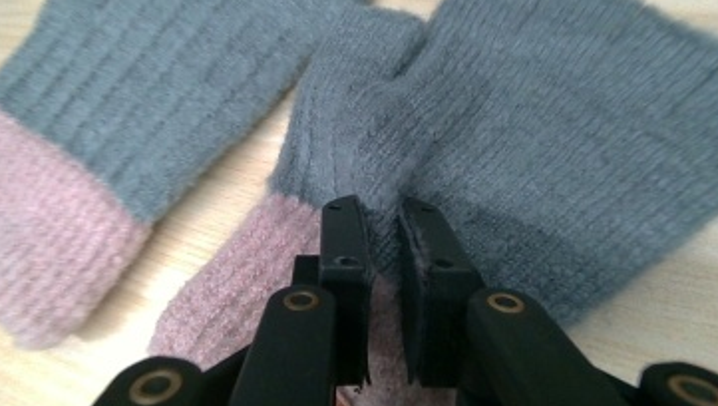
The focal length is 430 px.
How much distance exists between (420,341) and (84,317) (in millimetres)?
108

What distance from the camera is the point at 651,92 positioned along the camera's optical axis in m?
0.09

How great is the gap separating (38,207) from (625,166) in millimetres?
158

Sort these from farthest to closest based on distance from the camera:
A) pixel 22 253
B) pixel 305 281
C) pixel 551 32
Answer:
1. pixel 22 253
2. pixel 551 32
3. pixel 305 281

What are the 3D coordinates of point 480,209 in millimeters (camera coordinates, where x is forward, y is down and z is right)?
(93, 1, 25)

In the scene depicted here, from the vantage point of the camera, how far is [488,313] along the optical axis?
2.46 inches

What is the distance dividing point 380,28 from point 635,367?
102mm

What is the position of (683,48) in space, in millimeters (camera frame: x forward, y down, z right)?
(92, -32, 67)

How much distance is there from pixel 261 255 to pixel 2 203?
0.324 ft

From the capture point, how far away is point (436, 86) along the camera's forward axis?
0.10m

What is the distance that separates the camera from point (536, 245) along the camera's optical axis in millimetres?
90

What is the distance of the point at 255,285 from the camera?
3.68 inches

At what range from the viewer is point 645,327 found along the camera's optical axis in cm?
10.9

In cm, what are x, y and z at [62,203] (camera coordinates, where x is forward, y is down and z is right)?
(12.7, 0.0, -9.1)

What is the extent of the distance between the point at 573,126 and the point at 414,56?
3.9 centimetres

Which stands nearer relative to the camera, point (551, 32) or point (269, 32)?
point (551, 32)

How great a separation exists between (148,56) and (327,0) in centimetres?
6.2

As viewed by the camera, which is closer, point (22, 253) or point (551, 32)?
point (551, 32)

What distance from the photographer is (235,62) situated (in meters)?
0.13

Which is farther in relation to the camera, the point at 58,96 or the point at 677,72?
the point at 58,96

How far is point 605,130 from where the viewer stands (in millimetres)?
92

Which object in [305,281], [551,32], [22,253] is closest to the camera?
[305,281]

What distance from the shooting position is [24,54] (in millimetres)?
147
